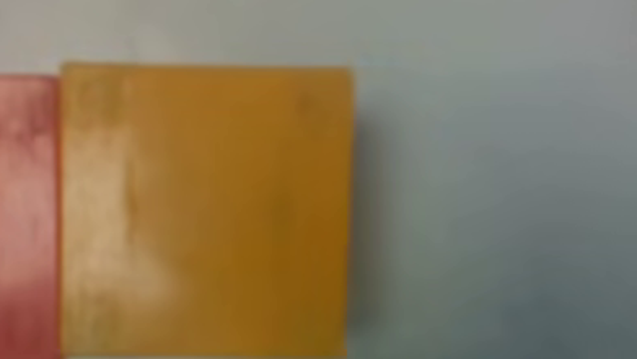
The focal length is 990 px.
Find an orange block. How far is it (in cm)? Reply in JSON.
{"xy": [207, 175], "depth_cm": 14.1}
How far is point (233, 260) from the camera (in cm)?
14.3
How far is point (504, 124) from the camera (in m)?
0.177
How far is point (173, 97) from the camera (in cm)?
14.0
